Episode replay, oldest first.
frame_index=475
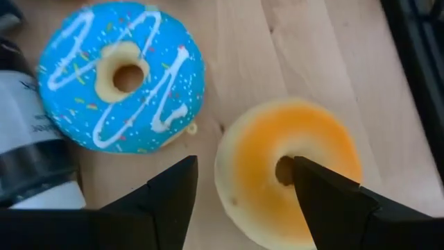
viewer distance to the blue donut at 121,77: 13.6 cm
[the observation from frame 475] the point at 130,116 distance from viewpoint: 11.0 cm
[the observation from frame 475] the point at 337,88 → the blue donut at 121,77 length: 14.7 cm
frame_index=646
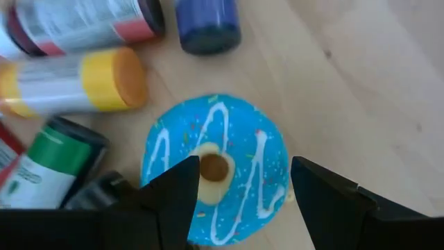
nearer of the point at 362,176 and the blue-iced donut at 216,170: the blue-iced donut at 216,170
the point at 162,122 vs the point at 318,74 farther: the point at 318,74
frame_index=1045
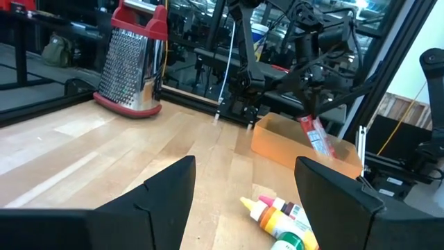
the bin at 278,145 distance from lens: 53.5 cm
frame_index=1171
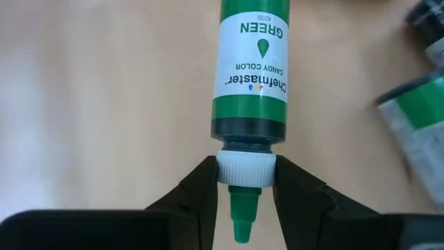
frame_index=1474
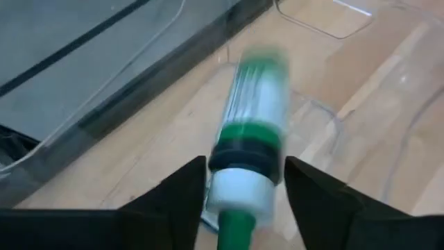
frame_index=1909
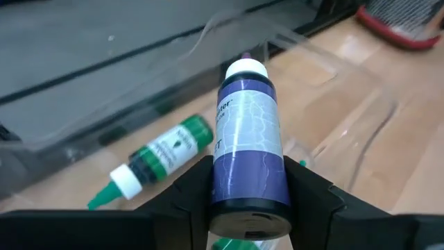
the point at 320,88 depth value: 33.8 cm
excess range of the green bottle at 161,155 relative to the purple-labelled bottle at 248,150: 12.1 cm
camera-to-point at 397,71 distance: 39.4 cm
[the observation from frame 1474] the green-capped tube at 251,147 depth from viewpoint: 9.5 cm
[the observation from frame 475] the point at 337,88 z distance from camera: 16.1 cm
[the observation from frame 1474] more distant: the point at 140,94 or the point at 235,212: the point at 140,94
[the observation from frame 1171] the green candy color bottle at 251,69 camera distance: 9.4 cm
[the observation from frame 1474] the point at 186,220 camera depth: 7.1 cm
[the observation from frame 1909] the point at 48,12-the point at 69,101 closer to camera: the point at 69,101
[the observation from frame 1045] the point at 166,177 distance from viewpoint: 7.9 cm
